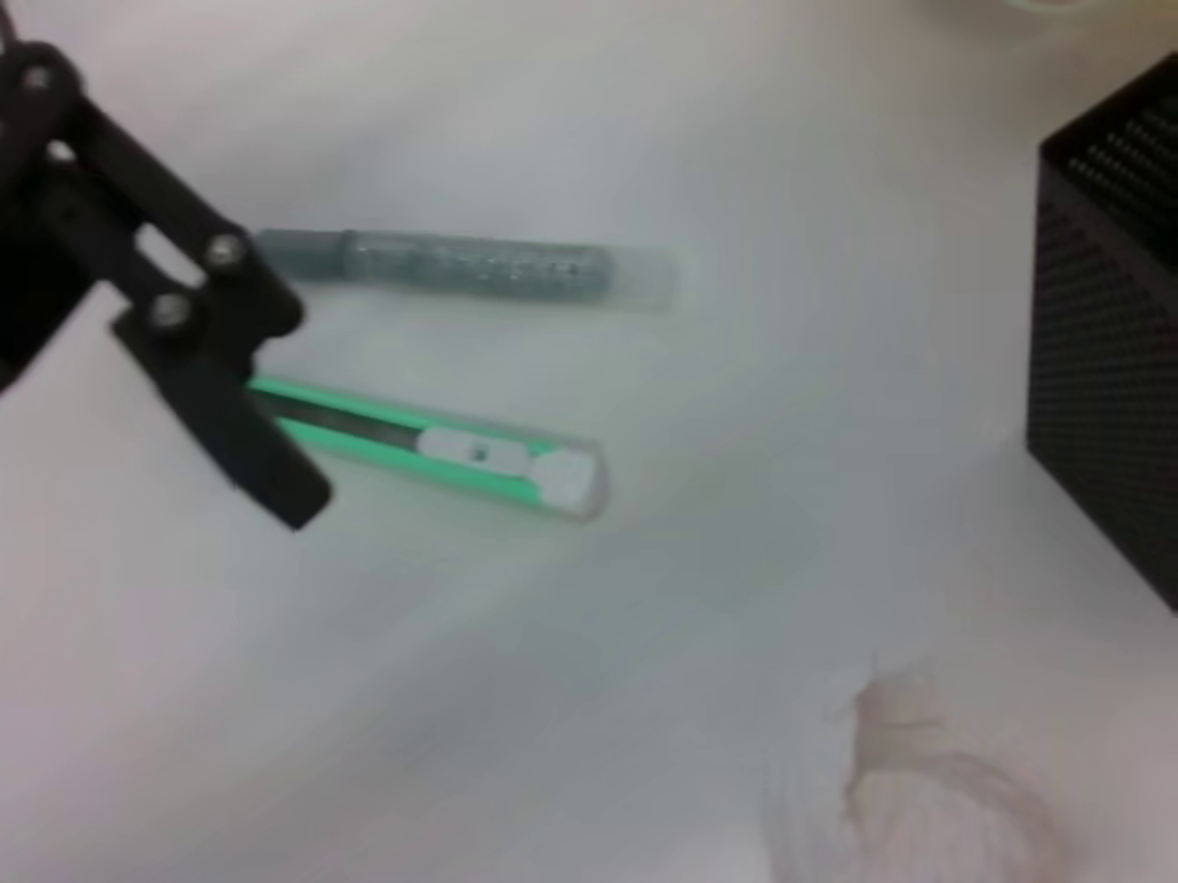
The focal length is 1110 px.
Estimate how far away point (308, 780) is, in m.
0.271
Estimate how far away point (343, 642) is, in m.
0.283
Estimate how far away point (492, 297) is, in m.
0.312
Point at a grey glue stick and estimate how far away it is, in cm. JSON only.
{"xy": [461, 269], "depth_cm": 31.4}
